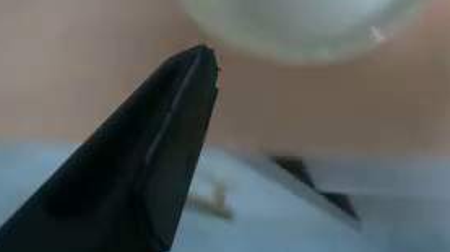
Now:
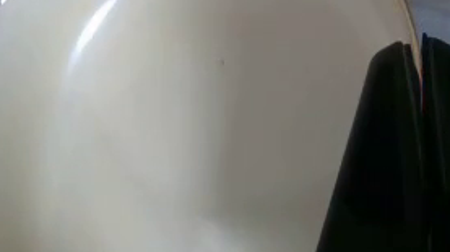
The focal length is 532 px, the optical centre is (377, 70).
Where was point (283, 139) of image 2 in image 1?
out of view
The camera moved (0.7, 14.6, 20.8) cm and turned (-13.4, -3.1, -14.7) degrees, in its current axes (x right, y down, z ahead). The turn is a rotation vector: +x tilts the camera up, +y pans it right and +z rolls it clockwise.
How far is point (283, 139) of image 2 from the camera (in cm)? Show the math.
Match in image 1: out of view, so can't triangulate
Depth ≈ 15.4 cm
